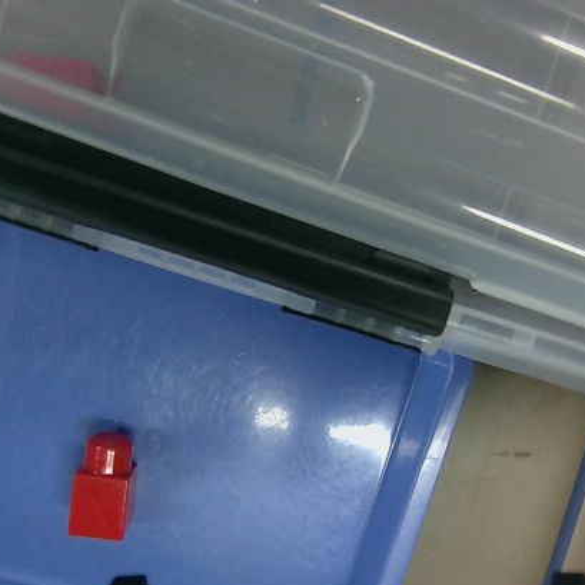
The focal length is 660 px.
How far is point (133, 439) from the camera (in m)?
0.405
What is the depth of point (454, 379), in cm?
38.7
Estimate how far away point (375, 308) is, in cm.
22.7
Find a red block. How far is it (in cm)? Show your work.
Location: (102, 485)
Edges: (97, 537), (109, 432)
Size in pixels = √((109 − 97)² + (537 − 432)²) = 106 px
True size ≈ 6.0 cm
Distance from the camera = focal length × true size ÷ size in pixels = 660 × 6.0 ÷ 106 = 37.4 cm
